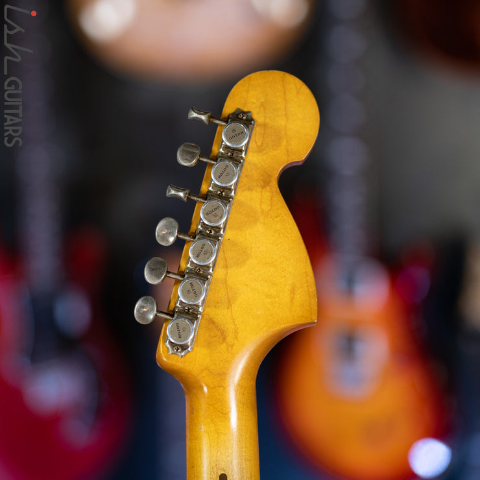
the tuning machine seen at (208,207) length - 4.1 centimetres
